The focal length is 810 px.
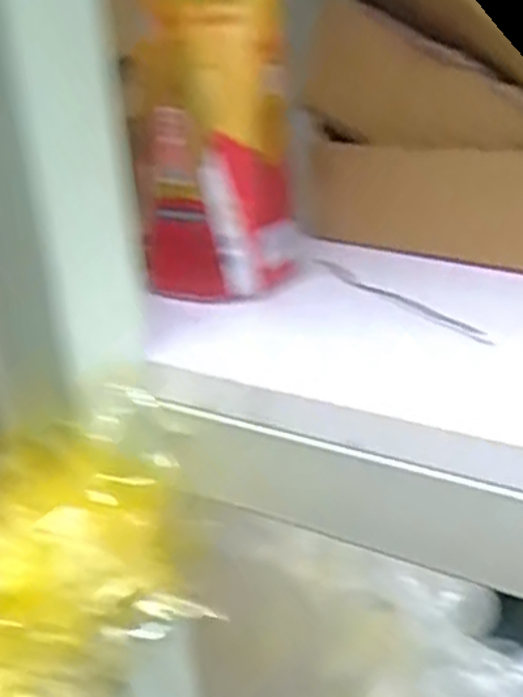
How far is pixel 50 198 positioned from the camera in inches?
10.48

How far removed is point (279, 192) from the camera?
1.282 feet

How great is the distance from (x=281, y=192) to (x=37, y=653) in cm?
23.8

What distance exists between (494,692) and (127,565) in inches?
20.85

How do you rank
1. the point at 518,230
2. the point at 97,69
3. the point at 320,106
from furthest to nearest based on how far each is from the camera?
the point at 320,106 > the point at 518,230 > the point at 97,69

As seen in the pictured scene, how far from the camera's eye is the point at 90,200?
0.282 metres

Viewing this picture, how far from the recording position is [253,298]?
394 mm

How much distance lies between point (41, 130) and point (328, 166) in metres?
0.242

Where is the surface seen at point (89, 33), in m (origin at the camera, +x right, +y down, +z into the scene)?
(-0.057, -0.104, 0.271)

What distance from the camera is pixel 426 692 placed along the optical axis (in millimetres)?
674

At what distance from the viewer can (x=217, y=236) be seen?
14.61 inches

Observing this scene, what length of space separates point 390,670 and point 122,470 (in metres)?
0.460

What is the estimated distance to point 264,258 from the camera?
38.8cm

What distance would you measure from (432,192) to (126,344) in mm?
198

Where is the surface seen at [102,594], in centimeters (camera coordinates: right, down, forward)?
(-5.2, 8.0, 25.9)

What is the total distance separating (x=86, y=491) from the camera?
0.911 ft

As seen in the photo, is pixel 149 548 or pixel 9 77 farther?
pixel 149 548

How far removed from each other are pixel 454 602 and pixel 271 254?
476mm

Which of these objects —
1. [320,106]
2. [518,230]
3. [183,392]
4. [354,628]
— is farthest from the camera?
[354,628]

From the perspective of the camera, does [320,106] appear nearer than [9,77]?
No

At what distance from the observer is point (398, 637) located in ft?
2.174

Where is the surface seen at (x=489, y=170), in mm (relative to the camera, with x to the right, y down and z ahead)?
(112, -87, 404)

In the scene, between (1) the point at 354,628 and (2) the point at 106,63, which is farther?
(1) the point at 354,628
